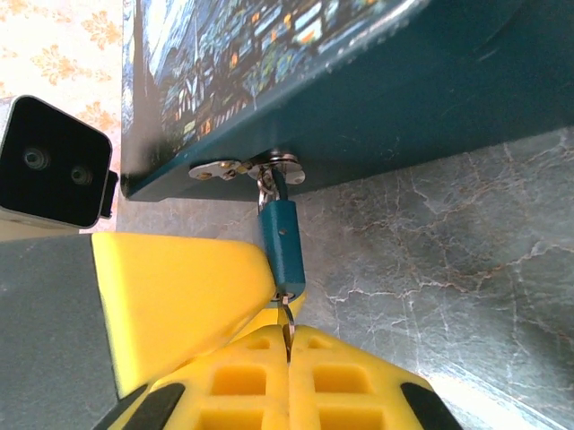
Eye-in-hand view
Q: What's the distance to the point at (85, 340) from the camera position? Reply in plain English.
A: The camera is 6.7 cm from the point at (85, 340).
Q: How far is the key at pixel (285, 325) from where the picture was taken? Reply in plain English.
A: Its depth is about 8.9 cm.
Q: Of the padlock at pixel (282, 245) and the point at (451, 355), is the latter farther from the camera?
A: yes
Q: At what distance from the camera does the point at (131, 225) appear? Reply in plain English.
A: Estimated at 47.6 cm.
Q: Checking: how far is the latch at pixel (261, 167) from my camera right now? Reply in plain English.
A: Roughly 9.6 cm.
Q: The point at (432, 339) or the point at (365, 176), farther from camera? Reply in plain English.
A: The point at (365, 176) sits farther back.
